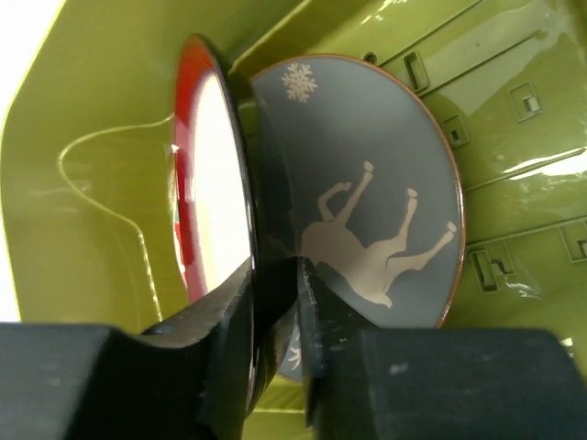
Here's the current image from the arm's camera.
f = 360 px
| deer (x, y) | 345,251 |
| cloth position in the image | Not in this picture. |
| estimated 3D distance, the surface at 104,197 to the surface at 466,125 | 0.29 m. |
